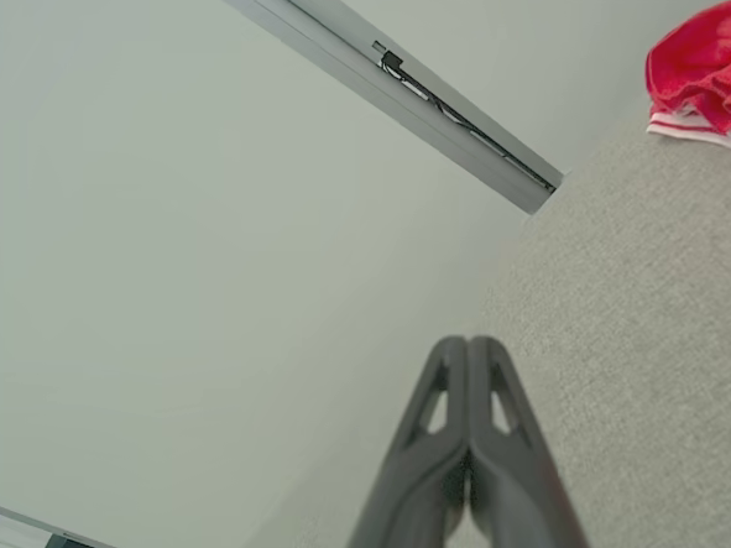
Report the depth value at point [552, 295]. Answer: 12.4 inches
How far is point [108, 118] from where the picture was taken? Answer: 28.5 inches
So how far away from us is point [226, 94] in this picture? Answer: 27.3 inches
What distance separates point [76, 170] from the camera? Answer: 30.0 inches
